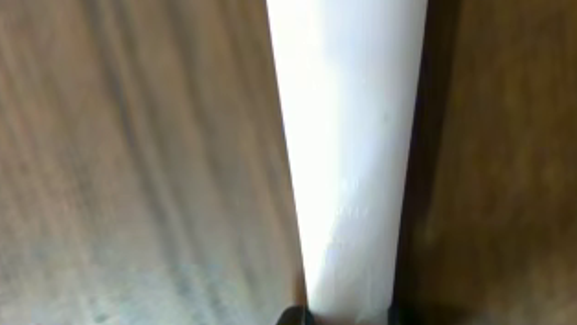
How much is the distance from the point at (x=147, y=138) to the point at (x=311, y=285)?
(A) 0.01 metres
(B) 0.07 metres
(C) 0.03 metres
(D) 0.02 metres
C
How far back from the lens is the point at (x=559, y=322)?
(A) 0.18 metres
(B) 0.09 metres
B
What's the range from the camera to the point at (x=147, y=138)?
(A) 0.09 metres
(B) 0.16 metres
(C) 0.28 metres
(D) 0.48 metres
A
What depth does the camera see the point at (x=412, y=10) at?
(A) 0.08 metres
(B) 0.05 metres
A
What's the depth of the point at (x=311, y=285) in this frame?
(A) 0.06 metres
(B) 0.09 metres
B
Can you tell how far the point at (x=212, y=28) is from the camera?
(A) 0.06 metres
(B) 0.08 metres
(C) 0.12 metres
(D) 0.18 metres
B
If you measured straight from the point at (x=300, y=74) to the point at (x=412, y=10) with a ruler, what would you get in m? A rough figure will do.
0.02 metres
